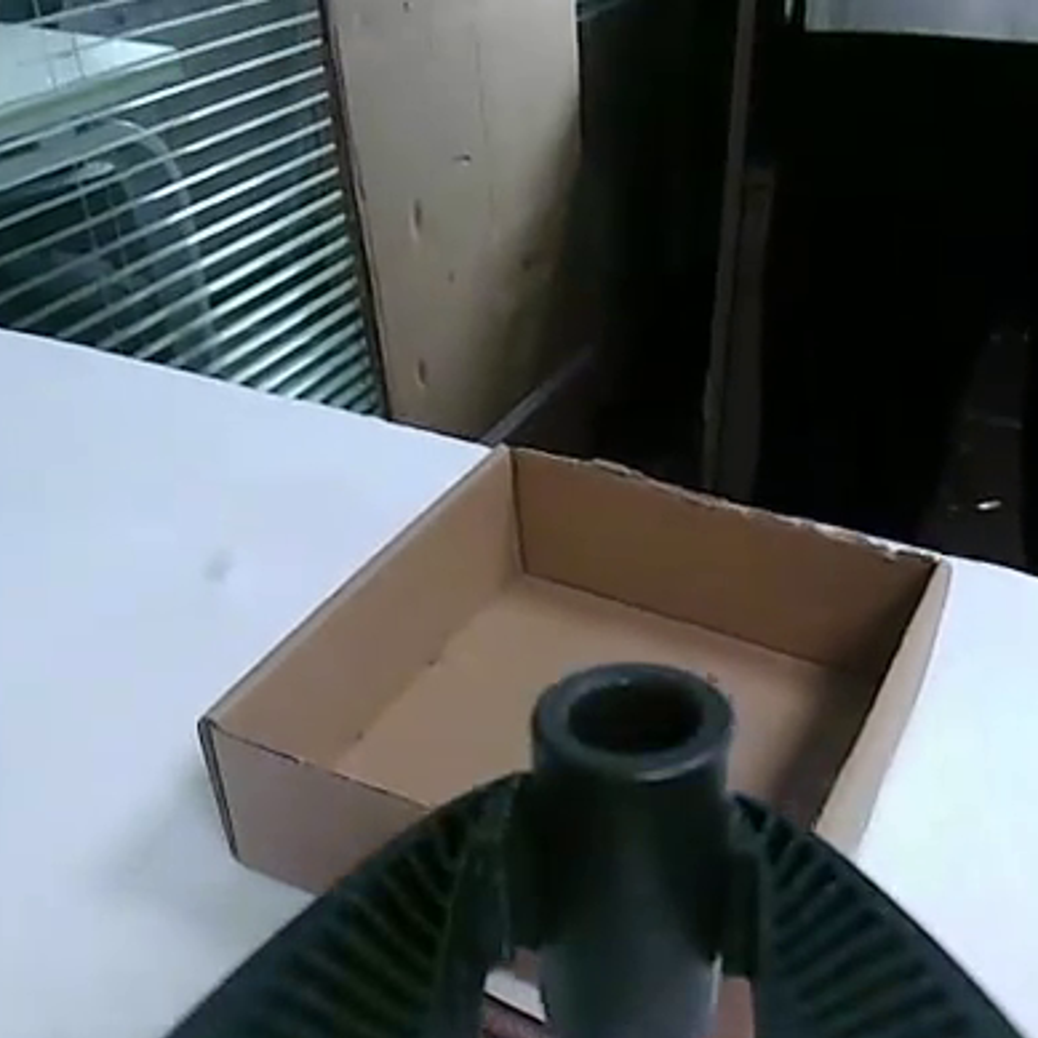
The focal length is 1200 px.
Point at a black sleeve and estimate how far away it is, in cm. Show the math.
Position in the image: (631, 863)
Endpoints: (511, 871), (740, 848)
Span in the image = √((740 − 511)² + (871 − 848)²) = 230 px
Real span ≈ 2.5 cm
Depth = focal length × real span ÷ span in the image = 1200 × 2.5 ÷ 230 = 13.0 cm
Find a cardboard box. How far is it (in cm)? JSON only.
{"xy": [478, 668], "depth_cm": 38.8}
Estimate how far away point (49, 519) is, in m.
0.45
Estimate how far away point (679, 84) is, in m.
1.72
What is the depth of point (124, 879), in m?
0.32
